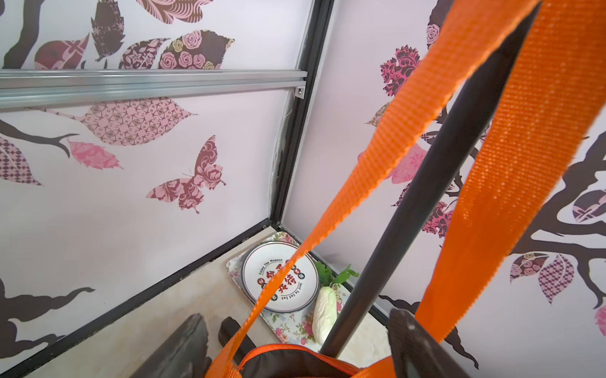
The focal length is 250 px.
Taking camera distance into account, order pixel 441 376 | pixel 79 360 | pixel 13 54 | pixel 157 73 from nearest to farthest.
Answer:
pixel 441 376, pixel 13 54, pixel 157 73, pixel 79 360

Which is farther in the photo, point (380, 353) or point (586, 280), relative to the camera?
point (380, 353)

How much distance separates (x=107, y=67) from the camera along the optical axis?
32.0 cm

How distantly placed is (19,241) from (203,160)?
0.300 m

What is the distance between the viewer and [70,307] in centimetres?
44.1

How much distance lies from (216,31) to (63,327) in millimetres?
576

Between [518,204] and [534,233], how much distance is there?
19.03 inches

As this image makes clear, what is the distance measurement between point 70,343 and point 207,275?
0.257m

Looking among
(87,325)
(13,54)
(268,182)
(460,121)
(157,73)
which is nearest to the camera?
(460,121)

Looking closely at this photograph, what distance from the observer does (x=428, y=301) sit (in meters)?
0.126

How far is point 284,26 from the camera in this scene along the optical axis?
1.700 ft

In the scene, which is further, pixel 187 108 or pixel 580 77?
pixel 187 108

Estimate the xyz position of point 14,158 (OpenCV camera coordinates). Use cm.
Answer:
(-36.0, -3.6, 29.4)

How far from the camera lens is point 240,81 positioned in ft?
1.557

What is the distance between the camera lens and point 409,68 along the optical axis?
0.492m

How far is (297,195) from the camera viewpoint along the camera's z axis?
0.791m

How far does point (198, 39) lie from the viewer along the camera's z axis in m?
0.395

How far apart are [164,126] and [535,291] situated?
732 millimetres

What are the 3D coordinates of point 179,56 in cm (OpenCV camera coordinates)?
(-19.7, -19.8, 38.5)

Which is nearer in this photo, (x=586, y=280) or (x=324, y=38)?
(x=586, y=280)

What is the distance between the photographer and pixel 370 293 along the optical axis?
9.15 inches

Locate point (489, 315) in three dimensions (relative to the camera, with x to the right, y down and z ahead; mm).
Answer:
(392, 251, 536)

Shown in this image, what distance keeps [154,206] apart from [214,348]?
29.2 cm
